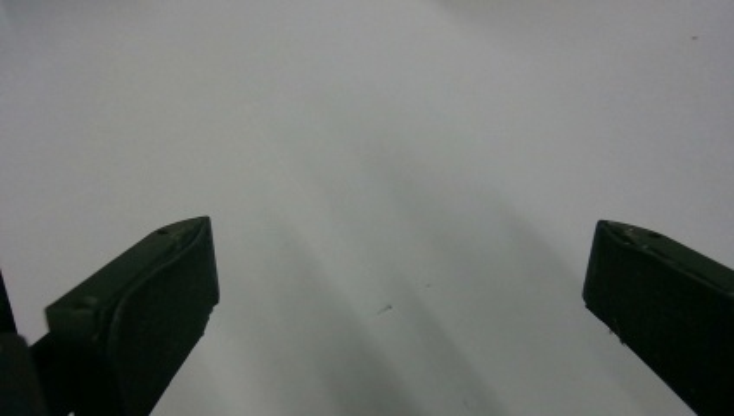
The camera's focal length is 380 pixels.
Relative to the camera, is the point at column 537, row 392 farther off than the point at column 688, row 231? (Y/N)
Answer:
N
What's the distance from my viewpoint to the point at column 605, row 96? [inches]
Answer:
roughly 7.5 inches
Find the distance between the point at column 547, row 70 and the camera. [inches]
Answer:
roughly 7.9 inches
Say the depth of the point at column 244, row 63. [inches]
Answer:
roughly 8.1 inches
